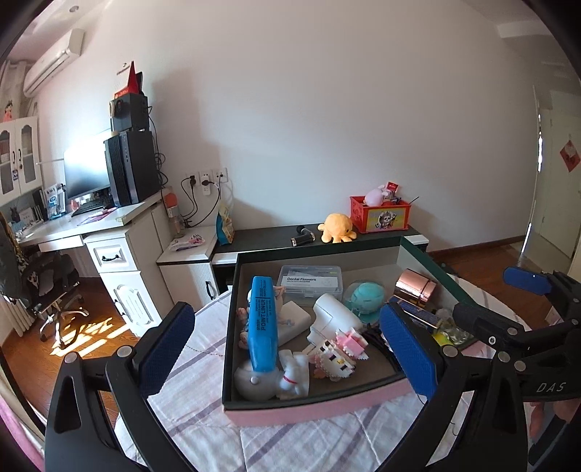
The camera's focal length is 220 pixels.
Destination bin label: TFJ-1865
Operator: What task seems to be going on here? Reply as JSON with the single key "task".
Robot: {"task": "picking up or placing small items in an open bin"}
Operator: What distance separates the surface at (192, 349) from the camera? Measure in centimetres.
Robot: 23.3 cm.
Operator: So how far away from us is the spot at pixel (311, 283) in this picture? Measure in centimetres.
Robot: 29.3 cm.
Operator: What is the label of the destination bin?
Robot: The destination bin's label is TFJ-1865.
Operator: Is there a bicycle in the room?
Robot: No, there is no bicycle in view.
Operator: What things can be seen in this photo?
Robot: There is an open bin of small items, black gripper parts with blue pads, a patterned cloth, an orange plush toy, a red box, a monitor, speakers, a desk chair, white cabinets and an air conditioner.
